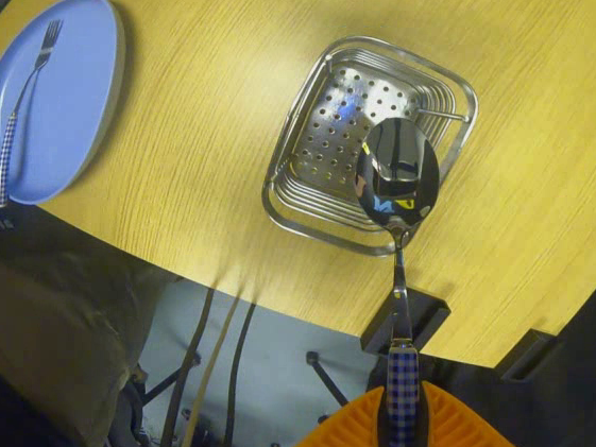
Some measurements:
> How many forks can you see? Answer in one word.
One
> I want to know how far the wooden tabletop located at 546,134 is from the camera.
8.7 in
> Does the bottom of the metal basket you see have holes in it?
Yes, it's perforated.
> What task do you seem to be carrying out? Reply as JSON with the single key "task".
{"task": "moving a spoon over a metal basket, perhaps to place it inside"}
